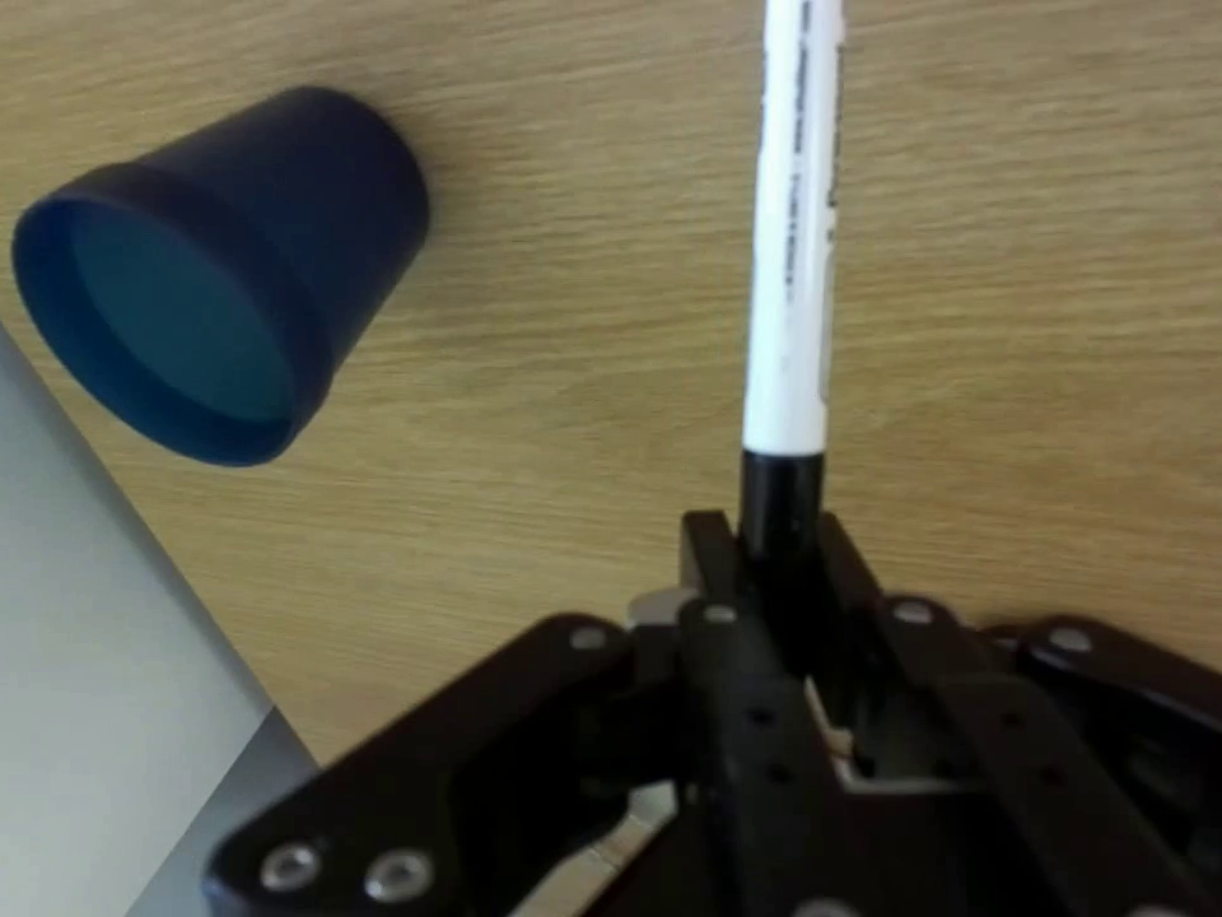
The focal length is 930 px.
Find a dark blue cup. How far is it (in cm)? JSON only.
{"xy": [211, 259], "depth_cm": 19.1}
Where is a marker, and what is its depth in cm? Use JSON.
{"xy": [794, 208], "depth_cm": 13.3}
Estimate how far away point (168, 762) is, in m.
0.67
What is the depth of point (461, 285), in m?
0.28
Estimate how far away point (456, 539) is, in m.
0.37
